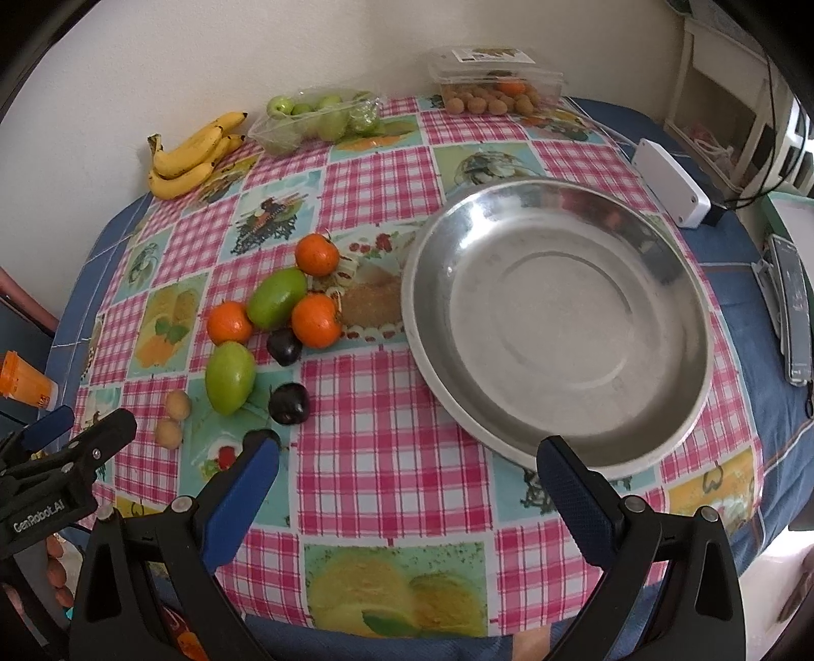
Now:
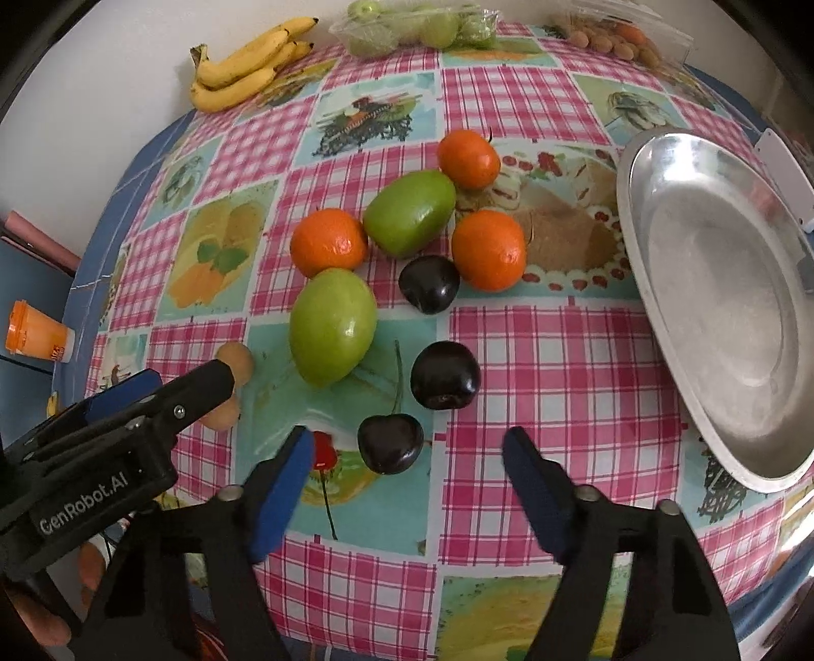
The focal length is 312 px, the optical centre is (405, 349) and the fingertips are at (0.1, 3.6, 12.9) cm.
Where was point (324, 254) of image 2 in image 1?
[223, 333]
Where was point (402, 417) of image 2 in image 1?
[266, 431]
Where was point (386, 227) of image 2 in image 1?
[257, 312]
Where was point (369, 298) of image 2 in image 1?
[248, 359]
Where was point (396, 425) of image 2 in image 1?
[262, 436]
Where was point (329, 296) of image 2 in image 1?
[224, 359]
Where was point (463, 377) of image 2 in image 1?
[296, 403]
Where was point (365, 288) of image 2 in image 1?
[245, 353]
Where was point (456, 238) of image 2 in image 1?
[294, 316]
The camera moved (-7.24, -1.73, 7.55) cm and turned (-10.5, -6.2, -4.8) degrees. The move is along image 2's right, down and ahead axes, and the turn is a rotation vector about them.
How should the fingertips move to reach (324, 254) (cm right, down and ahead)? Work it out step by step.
Same point in image 1: (223, 333)
Lens distortion: too large to triangulate
Estimated depth ≈ 13.7 cm
Right of the camera ≈ -3.7 cm
Down from the camera ≈ -4.4 cm
From the fingertips = (right, down, depth) − fingertips = (-3.7, -4.4, 13.7) − (0.1, 3.6, 12.9) = (-3.8, -8.0, 0.8) cm
Would closing now pinch that exact spot? no
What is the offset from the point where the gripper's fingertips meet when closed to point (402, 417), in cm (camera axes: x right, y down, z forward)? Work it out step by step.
Same point in image 1: (266, 431)
Lens distortion: too large to triangulate
Estimated depth ≈ 12.5 cm
Right of the camera = (x − centre x) × depth / focal length = (402 − 405) × 12.5 / 312 = -0.1 cm
Down from the camera = (y − centre y) × depth / focal length = (417 − 349) × 12.5 / 312 = 2.7 cm
From the fingertips = (right, down, depth) − fingertips = (-0.1, 2.7, 12.5) − (0.1, 3.6, 12.9) = (-0.2, -0.9, -0.4) cm
Would closing now pinch that exact spot? yes
